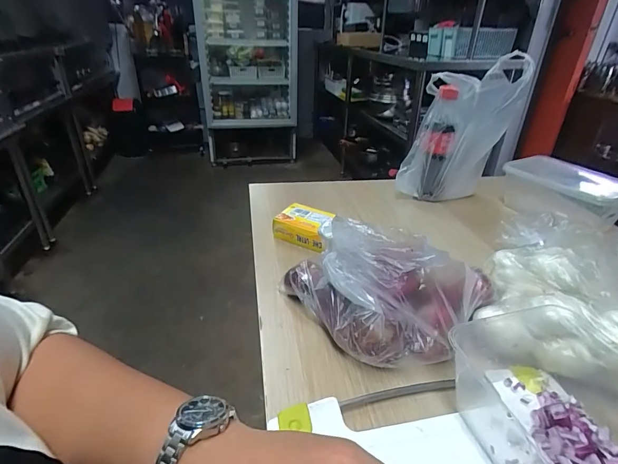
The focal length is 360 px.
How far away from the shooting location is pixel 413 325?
1.052 ft

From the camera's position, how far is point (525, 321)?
317 mm

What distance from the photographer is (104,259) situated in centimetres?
169.1

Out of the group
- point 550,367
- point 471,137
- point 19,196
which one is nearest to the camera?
point 550,367

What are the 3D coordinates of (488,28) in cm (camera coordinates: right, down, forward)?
(71.0, -80.8, 142.6)

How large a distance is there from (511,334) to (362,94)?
2166mm

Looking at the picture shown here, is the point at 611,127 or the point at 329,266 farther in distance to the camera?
the point at 611,127

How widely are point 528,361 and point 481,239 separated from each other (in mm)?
263

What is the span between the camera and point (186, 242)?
6.732ft

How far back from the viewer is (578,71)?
1453 millimetres

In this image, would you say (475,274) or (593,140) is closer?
(475,274)

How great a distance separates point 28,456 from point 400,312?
271 millimetres

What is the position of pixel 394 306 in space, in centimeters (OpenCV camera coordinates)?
(7.6, 6.6, 32.2)

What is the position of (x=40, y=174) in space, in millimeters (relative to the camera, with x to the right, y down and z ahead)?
(-1427, -307, 1913)

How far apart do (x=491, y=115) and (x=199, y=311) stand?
1.304 meters

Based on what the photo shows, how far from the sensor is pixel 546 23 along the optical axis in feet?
4.547

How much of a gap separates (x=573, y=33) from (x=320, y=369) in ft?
5.714

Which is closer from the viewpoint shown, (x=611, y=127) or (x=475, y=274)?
(x=475, y=274)

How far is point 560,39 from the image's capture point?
1.446 m

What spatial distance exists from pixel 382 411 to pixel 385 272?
0.114 meters

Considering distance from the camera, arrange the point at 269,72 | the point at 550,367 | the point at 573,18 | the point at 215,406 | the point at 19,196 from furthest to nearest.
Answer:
the point at 269,72, the point at 19,196, the point at 573,18, the point at 550,367, the point at 215,406

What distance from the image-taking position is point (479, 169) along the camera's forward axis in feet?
2.166

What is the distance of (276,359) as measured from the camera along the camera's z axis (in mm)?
333
